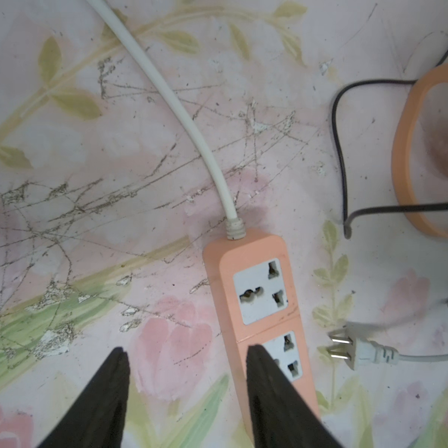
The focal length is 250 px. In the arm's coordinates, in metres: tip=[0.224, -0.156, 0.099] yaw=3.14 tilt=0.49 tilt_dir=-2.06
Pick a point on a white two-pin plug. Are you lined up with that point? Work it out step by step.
White two-pin plug: pixel (349, 351)
Where the gripper would land: (158, 290)
Error right in the image ≈ 0.160 m
Error up in the image ≈ -0.060 m
Image right, in the arm's axes = (cos(yaw), sin(yaw)) = (cos(3.14), sin(3.14)) = (-1.000, 0.002)
Image up, in the arm's axes = (-sin(yaw), cos(yaw)) = (-0.002, -1.000)
Move = error right × image right + error up × image up = 0.160 × (-1.000, 0.002) + (-0.060) × (-0.002, -1.000) = (-0.160, 0.060) m
New position = tip + move = (0.224, -0.156) + (-0.160, 0.060) = (0.064, -0.096) m
Length of the move = √((-0.160)² + 0.060²) = 0.171 m
Lined up (within 0.02 m)? 0.171 ≥ 0.02, so no
